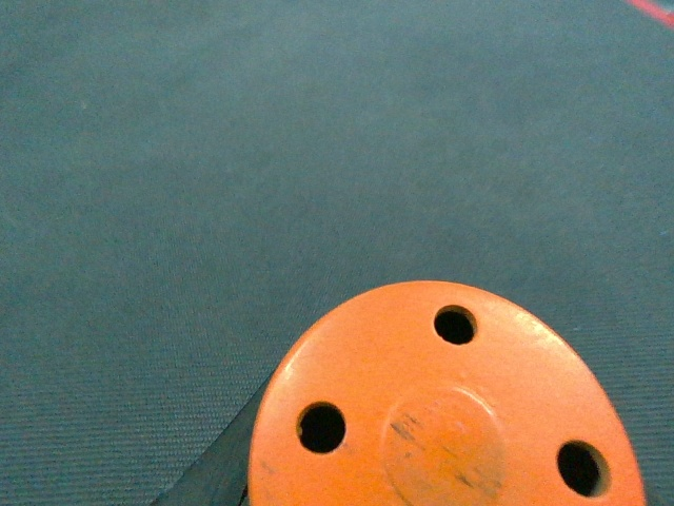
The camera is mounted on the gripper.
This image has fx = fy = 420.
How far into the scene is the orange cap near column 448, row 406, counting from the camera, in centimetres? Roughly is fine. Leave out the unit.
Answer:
7
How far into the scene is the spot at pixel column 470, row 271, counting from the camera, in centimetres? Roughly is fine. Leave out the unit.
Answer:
27
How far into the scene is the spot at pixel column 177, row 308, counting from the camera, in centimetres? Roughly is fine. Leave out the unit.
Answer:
25
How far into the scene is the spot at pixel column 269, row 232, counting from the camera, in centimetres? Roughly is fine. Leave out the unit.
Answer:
30
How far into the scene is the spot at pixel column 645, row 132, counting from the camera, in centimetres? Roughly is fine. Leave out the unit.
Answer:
34
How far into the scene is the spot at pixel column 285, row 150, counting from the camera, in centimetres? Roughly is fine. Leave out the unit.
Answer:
36
